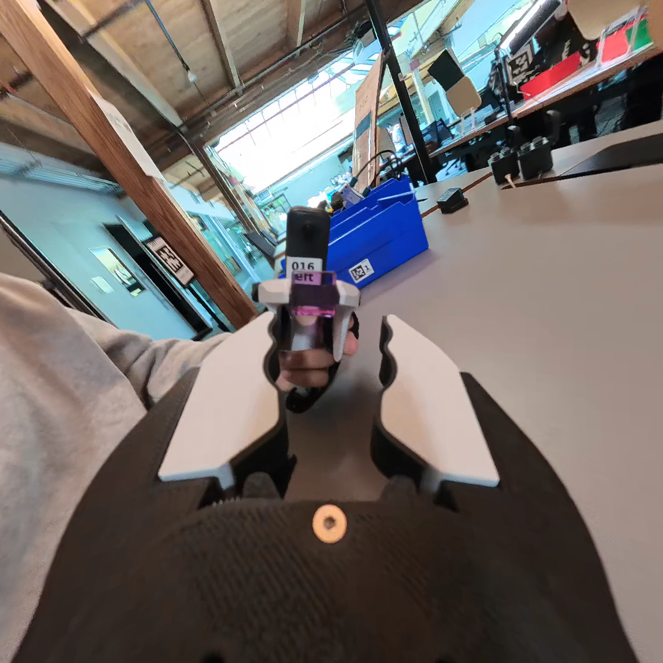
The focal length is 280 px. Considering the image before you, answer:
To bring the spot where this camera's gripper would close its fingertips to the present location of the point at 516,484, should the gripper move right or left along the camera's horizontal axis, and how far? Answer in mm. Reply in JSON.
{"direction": "right", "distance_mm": 41}

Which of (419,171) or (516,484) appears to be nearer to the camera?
(516,484)

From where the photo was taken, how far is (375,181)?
1.126 m

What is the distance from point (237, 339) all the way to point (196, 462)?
5.1 centimetres

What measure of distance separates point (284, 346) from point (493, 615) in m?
0.206

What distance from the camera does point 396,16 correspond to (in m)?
4.943

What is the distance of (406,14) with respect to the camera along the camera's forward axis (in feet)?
16.217

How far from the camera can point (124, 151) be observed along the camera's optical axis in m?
1.502

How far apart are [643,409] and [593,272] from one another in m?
0.156

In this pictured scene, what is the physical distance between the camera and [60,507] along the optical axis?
0.757ft

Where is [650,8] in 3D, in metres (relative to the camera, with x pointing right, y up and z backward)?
(0.259, 0.263, -0.226)

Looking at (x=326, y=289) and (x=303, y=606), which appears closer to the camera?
(x=303, y=606)

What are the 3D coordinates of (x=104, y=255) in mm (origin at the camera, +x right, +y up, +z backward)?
(-3368, 1131, -4133)

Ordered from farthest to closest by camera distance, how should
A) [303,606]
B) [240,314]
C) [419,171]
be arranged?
[419,171]
[240,314]
[303,606]

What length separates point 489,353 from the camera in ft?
0.765

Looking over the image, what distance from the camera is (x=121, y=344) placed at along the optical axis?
0.387 meters

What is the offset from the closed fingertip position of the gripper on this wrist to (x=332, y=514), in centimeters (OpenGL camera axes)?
(0.0, -4.2, 9.3)

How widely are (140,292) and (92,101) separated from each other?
3.587 metres

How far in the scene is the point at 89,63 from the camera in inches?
125.19

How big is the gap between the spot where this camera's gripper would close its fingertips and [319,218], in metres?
0.175

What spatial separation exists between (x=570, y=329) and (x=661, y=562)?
150mm

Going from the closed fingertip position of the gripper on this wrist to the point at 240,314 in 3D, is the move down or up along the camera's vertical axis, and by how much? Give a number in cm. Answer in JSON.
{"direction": "up", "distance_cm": 10.9}

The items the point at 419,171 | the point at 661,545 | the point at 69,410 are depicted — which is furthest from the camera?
the point at 419,171

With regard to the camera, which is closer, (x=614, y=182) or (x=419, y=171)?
(x=614, y=182)

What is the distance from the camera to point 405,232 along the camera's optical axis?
49.4cm

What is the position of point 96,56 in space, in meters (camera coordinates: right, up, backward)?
(-2.665, 3.120, -3.159)

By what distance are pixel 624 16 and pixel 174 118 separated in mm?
5478
